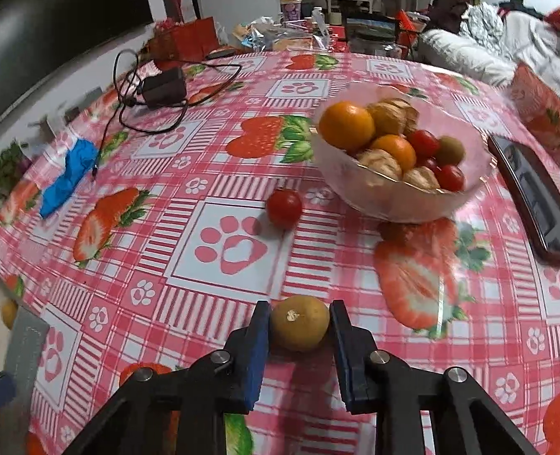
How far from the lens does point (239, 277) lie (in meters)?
0.141

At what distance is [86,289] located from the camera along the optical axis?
0.148 meters

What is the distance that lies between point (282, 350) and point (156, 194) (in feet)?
0.517

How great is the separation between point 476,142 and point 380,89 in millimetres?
84

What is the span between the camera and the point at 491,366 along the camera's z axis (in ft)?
0.284

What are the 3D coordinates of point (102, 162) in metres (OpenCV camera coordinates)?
(-0.219, -0.082, 0.256)

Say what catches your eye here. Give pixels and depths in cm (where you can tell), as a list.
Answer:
- cherry tomato (284, 208): 14.8 cm
- black phone (534, 203)
- yellow-green round fruit (299, 322): 10.2 cm

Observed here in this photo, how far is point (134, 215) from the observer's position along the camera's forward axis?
184 millimetres

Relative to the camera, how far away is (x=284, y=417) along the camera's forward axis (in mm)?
93

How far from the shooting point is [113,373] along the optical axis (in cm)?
11.0

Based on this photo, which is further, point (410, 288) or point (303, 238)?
point (303, 238)

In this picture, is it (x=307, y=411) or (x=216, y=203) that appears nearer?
(x=307, y=411)

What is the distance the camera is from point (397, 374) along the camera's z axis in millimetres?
63

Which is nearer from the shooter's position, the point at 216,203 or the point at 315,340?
the point at 315,340

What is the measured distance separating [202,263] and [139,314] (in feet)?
0.168

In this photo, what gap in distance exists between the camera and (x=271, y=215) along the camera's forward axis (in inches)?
5.99

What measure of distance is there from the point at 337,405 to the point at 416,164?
0.151 meters

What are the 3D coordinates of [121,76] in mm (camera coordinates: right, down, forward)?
(-1488, -1403, 1759)
